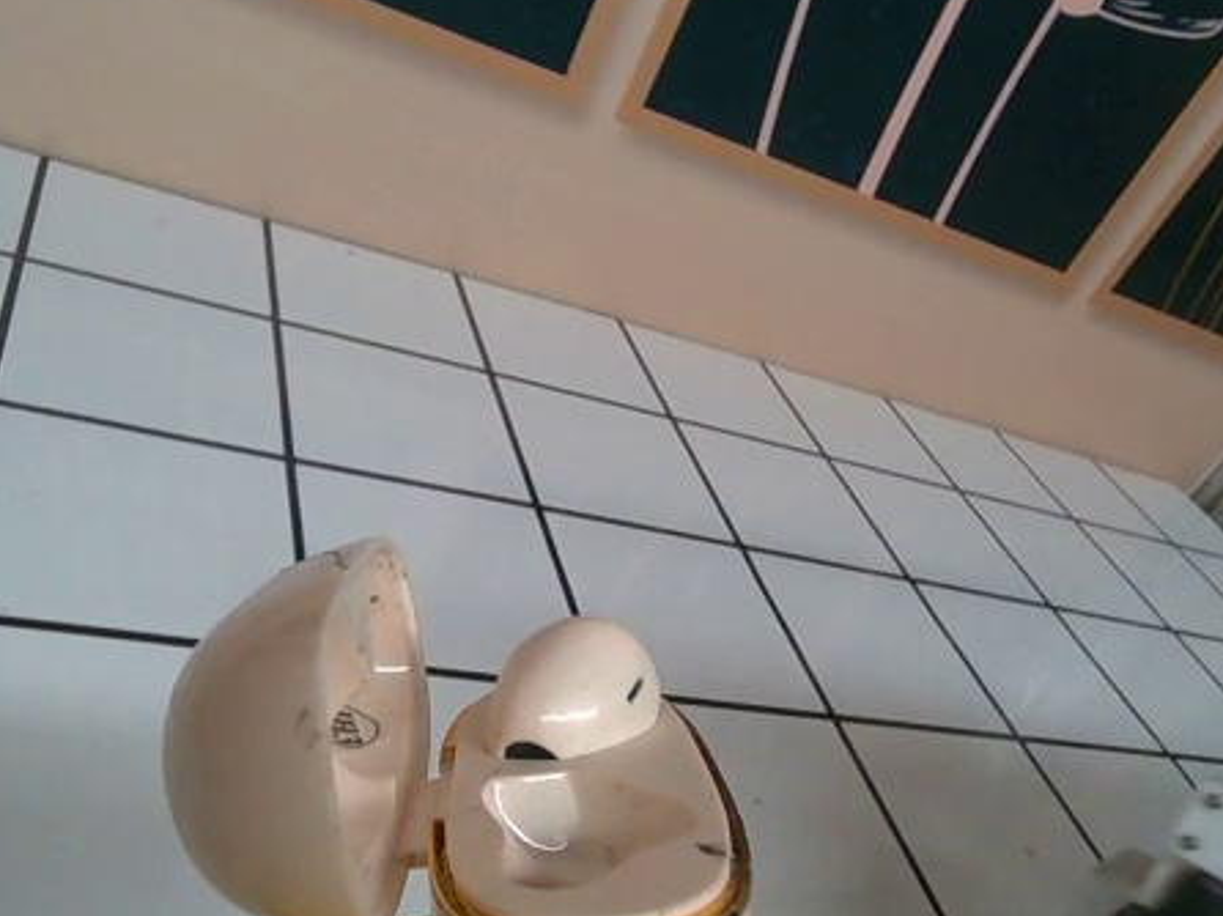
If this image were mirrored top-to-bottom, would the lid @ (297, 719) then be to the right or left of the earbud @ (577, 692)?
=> left
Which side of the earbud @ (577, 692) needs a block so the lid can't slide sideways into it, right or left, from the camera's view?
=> left
